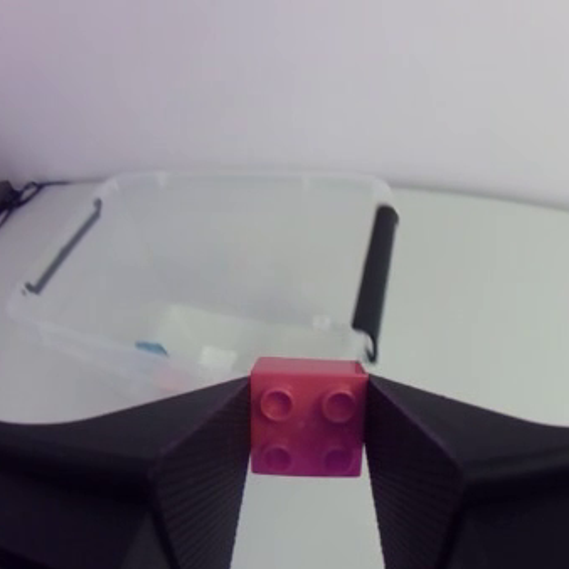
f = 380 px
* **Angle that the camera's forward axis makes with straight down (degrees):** 43
